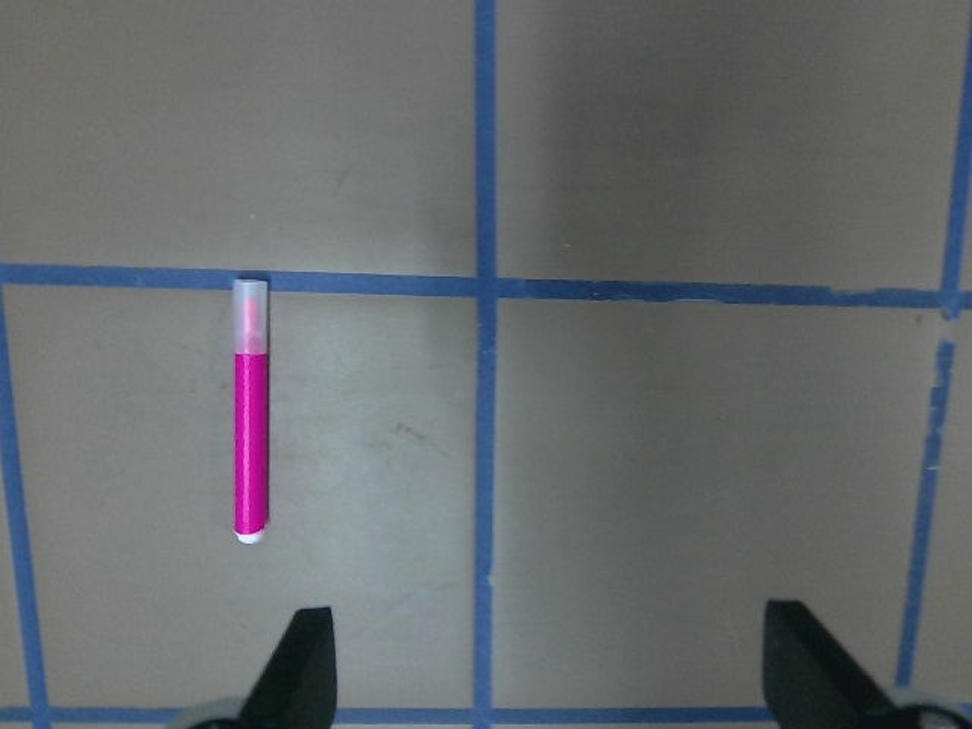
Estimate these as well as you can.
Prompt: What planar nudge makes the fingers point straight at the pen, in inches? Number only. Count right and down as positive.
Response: [-5, +0]

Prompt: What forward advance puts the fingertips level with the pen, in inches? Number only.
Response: 8

